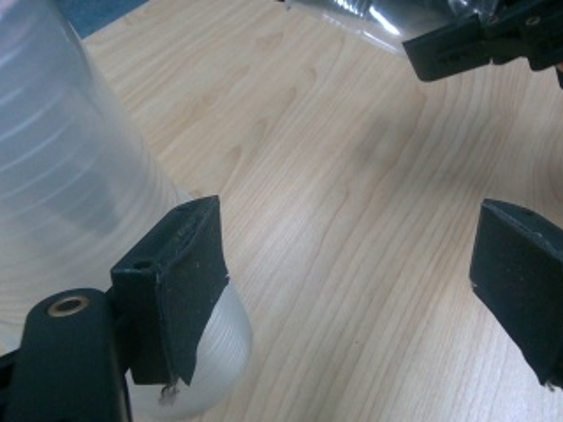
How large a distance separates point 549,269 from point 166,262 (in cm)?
7.4

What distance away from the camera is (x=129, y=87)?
36.4 cm

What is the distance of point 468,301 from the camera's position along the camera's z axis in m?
0.203

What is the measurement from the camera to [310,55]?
1.214ft

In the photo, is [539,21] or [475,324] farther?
[475,324]

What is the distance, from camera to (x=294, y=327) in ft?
0.678

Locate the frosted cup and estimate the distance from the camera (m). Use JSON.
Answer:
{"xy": [20, 159], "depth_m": 0.075}

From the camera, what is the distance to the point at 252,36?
402mm

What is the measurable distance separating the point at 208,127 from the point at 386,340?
214 mm

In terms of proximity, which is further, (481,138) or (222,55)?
(222,55)

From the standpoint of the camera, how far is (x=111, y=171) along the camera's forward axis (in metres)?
0.092

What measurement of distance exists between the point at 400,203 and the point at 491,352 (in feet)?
0.343

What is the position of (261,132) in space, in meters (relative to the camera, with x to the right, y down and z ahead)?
(-0.015, -0.062, 0.307)

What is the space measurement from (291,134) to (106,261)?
0.734 feet

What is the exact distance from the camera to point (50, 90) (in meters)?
0.077

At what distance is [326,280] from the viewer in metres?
0.222

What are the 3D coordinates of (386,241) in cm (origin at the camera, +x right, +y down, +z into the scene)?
(6.5, 1.9, 23.3)

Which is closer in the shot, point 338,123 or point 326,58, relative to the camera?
point 338,123
